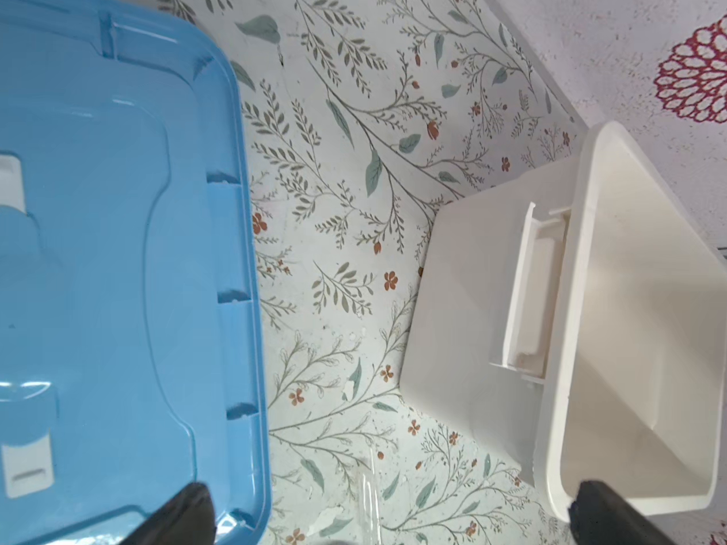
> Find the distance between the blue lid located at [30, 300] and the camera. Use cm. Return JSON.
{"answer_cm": 22.2}
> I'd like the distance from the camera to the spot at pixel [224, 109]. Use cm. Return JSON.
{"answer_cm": 27.6}
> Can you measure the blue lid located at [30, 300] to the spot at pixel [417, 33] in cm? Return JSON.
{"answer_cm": 35.9}
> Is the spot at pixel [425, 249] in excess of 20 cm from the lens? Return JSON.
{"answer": true}
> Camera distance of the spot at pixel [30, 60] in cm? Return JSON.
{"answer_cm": 22.6}
